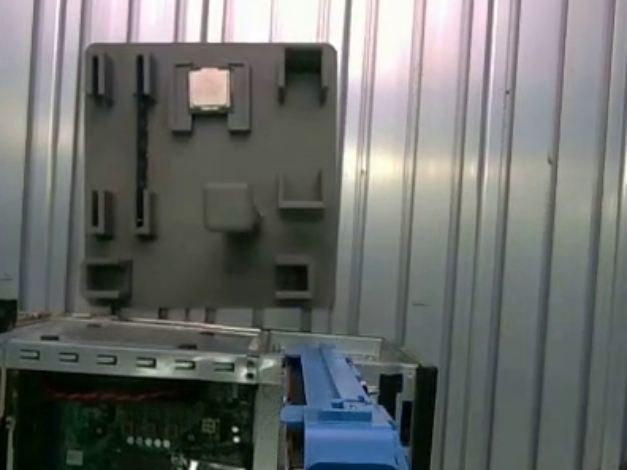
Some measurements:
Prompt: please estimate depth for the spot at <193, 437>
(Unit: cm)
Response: 49.5 cm

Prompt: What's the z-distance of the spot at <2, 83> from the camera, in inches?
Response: 20.9 in

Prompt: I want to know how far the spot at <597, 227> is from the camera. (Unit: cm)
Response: 53.9 cm

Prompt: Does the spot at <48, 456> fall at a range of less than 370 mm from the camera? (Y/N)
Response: N

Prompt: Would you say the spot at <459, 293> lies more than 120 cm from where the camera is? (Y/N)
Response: N

